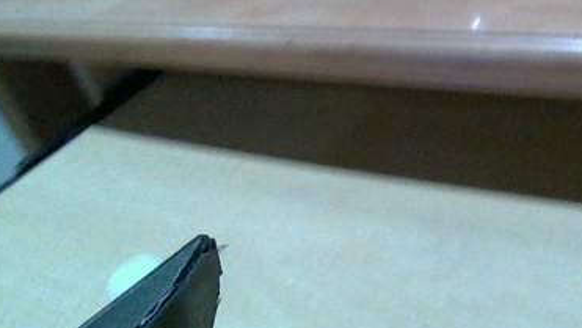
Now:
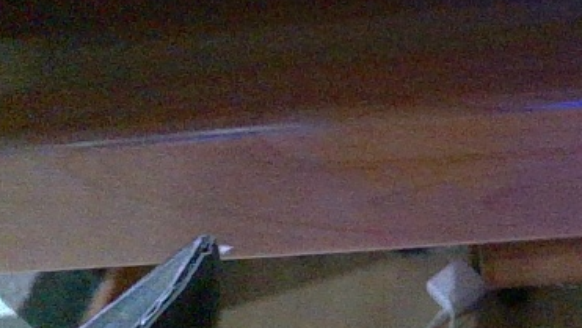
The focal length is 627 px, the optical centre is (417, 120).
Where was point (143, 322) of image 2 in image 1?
on the gripper
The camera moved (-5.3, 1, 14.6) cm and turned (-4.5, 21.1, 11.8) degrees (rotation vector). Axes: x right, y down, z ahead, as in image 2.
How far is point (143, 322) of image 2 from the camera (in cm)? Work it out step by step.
Match in image 1: it moves with the camera, so can't triangulate
Estimated depth ≈ 7.7 cm
